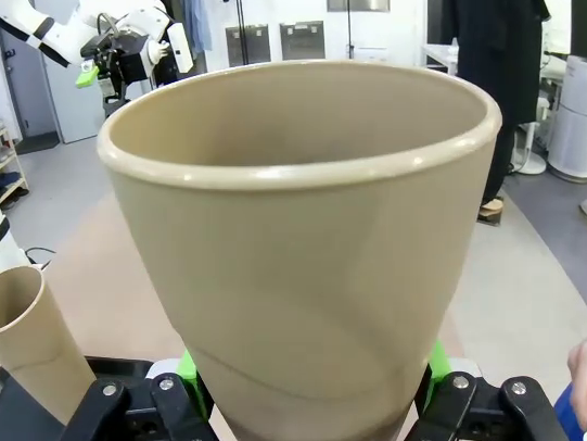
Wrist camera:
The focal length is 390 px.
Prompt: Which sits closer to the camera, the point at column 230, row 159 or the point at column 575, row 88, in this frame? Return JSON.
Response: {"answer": "point at column 230, row 159"}

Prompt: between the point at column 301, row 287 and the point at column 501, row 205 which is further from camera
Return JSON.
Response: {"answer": "point at column 501, row 205"}

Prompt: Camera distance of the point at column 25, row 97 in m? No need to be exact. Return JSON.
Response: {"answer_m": 3.8}

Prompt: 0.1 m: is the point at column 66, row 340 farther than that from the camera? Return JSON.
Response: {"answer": true}

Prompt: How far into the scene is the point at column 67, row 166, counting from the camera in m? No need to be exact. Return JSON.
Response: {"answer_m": 3.2}

